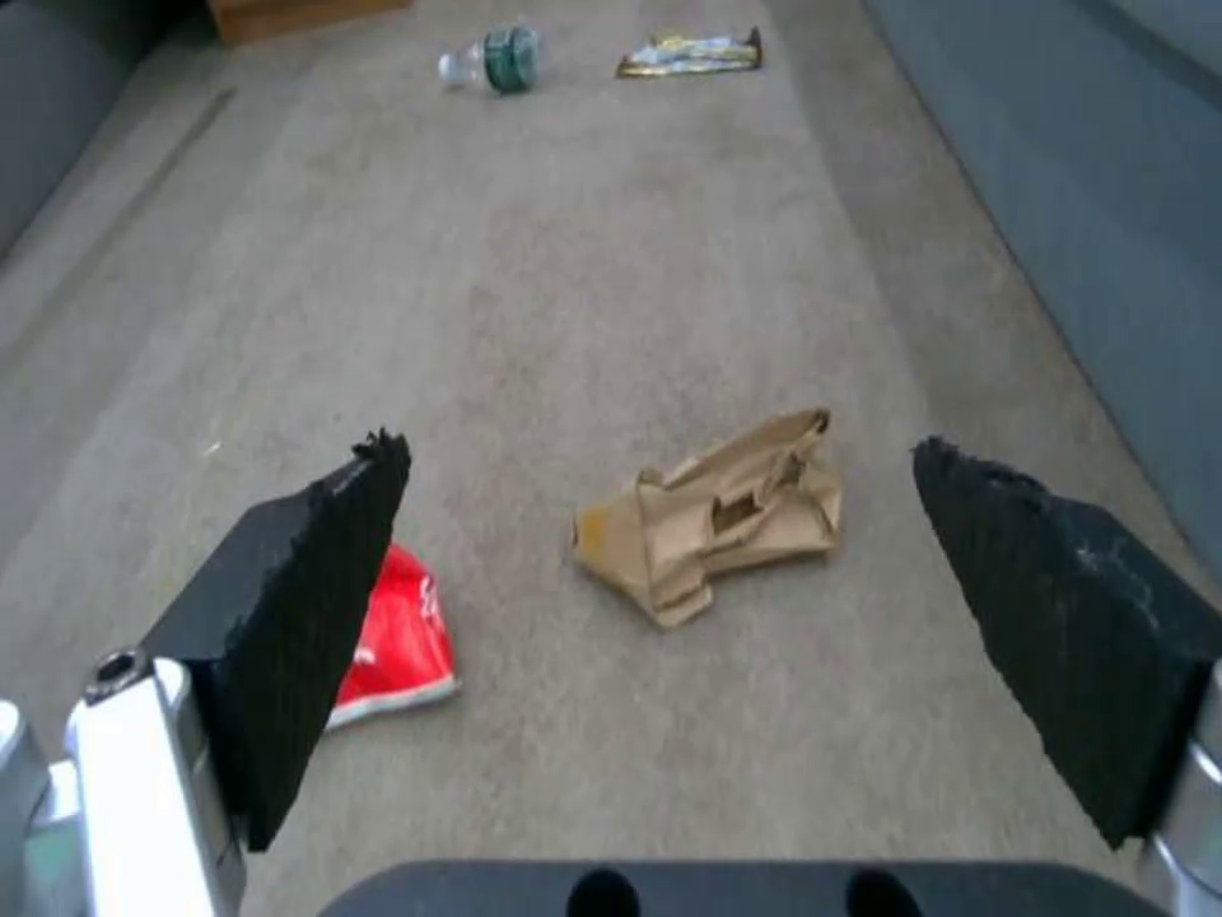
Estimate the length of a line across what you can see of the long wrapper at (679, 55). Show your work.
Real size ≈ 19.9 cm
Edge pixels: (620, 61), (761, 48)
Size in pixels = √((761 - 620)² + (61 - 48)²) = 142 px
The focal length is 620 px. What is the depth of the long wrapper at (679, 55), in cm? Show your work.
Depth = focal length · real size / size in pixels = 620 · 19.9 / 142 = 86.9 cm
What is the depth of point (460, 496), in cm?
48.7
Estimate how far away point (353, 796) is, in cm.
36.6
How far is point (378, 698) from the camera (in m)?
0.38
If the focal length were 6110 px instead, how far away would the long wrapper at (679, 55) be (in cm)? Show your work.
Depth = focal length · real size / size in pixels = 6110 · 19.9 / 142 = 856.3 cm
